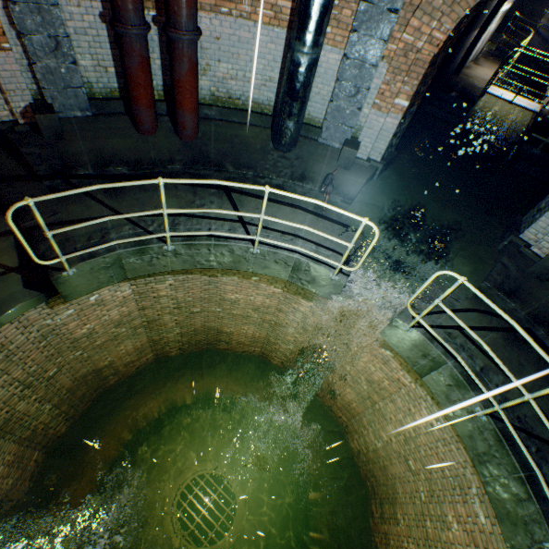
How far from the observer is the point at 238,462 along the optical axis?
12.6 meters

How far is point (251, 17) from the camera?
17.9 feet

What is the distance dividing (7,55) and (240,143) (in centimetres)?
404

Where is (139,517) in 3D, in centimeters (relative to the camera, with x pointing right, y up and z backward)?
(-509, -910, -1075)

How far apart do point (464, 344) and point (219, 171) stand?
17.9 feet

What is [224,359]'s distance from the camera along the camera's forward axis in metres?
9.67

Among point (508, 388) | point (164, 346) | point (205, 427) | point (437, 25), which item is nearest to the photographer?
point (508, 388)

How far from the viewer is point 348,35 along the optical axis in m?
5.54

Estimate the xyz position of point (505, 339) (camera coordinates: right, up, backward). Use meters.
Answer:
(3.74, -1.07, -4.88)

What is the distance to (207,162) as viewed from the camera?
617cm

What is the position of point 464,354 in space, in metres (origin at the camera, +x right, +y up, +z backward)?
(2.88, -1.22, -4.54)

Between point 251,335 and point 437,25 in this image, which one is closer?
point 437,25

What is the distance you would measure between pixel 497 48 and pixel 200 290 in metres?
23.3

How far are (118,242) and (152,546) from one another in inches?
481

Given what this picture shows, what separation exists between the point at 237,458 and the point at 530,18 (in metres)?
34.2

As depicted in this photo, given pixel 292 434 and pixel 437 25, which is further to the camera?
pixel 292 434

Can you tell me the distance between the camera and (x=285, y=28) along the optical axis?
18.3 feet

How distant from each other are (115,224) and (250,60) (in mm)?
4174

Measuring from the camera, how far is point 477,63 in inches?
525

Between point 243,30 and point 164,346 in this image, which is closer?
point 243,30

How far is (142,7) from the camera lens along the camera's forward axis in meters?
4.76

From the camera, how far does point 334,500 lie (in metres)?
9.33

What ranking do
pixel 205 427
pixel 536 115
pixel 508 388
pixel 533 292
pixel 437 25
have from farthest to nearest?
1. pixel 205 427
2. pixel 536 115
3. pixel 533 292
4. pixel 437 25
5. pixel 508 388
